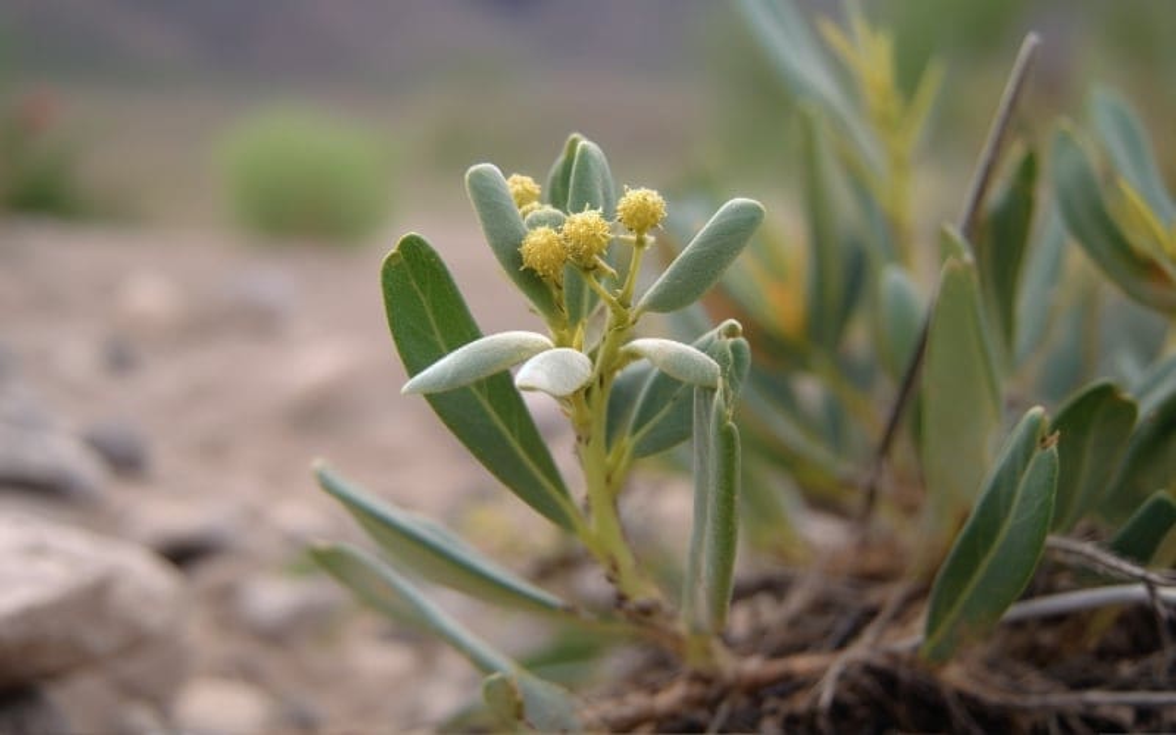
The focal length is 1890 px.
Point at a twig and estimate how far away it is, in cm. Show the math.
Location: (966, 231)
Endpoints: (865, 518), (1032, 37)
Span in the image = √((1032 - 865)² + (518 - 37)²) = 509 px
Physical span ≈ 11.6 cm
Distance from the camera = focal length × physical span / span in the image = 1890 × 11.6 / 509 = 43.1 cm
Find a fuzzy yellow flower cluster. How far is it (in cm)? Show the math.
Location: (579, 230)
Endpoints: (522, 241), (665, 212)
Span in the image = √((665 - 522)² + (241 - 212)²) = 146 px
Physical span ≈ 2.7 cm
Distance from the camera = focal length × physical span / span in the image = 1890 × 2.7 / 146 = 35.0 cm
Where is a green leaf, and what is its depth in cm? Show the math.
Location: (478, 403)
Endpoints: (390, 253), (569, 529)
Span in the image = √((569 - 390)² + (529 - 253)²) = 329 px
Physical span ≈ 6.7 cm
Distance from the camera = focal length × physical span / span in the image = 1890 × 6.7 / 329 = 38.5 cm
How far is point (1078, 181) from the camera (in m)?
0.445
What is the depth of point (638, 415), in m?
0.385
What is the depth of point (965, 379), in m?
0.420
